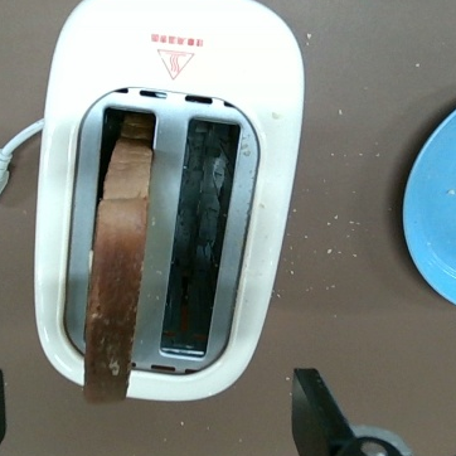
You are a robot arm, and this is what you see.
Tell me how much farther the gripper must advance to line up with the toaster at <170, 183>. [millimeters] Roughly 85 mm.
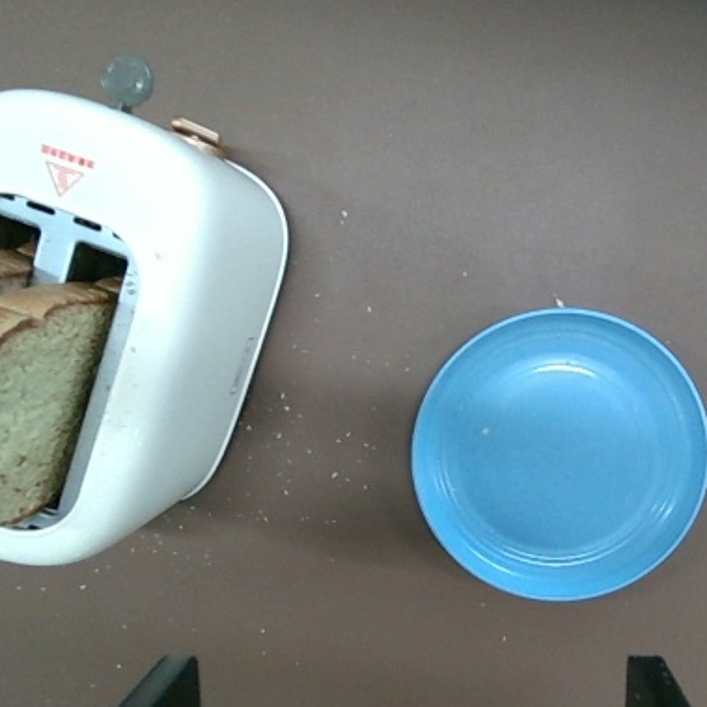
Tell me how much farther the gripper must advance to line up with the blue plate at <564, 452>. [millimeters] Roughly 333 mm.
